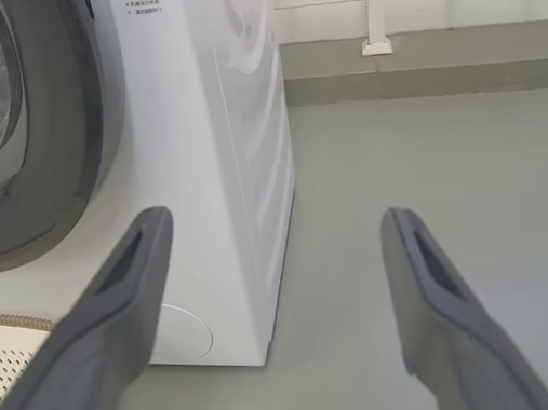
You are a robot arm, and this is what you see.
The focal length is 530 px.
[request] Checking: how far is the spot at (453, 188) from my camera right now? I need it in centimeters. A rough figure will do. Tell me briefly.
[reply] Measured from the camera, the spot at (453, 188) is 84 cm away.
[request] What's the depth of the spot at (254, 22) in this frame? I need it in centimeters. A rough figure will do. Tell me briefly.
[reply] From the viewpoint of this photo, the spot at (254, 22) is 56 cm away.
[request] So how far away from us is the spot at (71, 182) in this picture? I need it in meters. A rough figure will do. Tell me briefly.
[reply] Seen from the camera, the spot at (71, 182) lies at a depth of 0.42 m.
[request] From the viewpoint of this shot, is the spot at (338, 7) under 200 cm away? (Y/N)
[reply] Y
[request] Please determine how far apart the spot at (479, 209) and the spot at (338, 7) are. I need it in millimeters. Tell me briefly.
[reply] The spot at (479, 209) and the spot at (338, 7) are 564 mm apart.
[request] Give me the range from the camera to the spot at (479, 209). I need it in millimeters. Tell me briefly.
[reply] The z-distance from the camera to the spot at (479, 209) is 795 mm.
